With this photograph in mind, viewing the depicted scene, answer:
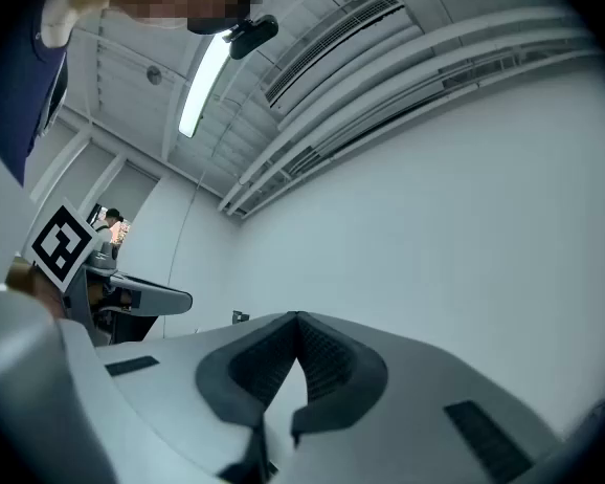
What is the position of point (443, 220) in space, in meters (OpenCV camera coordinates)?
(0.649, -0.091, 0.582)

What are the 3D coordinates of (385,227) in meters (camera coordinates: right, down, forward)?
(0.453, -0.074, 0.799)

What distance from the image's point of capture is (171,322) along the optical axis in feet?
5.29

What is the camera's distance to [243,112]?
137.2 centimetres

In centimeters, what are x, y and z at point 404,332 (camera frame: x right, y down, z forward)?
(41.6, 37.7, 53.9)

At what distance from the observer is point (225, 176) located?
2282mm

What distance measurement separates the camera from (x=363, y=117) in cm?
102.8

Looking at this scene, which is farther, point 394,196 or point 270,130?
point 270,130

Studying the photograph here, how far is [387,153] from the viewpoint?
968 millimetres

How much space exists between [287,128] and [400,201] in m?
1.06

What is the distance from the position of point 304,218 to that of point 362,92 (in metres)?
1.14

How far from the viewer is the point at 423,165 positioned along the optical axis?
0.74 metres

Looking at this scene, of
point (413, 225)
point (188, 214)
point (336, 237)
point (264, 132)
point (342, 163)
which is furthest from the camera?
point (188, 214)

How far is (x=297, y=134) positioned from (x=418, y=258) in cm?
137.1

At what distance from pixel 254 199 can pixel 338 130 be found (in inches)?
69.97

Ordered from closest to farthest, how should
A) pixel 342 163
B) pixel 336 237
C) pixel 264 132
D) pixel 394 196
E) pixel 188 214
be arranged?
1. pixel 394 196
2. pixel 336 237
3. pixel 342 163
4. pixel 264 132
5. pixel 188 214

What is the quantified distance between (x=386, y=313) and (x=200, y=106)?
213.3cm

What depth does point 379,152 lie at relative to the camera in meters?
1.03

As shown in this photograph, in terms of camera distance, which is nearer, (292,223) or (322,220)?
(322,220)

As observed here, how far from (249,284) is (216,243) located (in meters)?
1.17

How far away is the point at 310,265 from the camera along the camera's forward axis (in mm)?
1105

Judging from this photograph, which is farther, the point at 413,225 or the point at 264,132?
the point at 264,132

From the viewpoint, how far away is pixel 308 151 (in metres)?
1.47
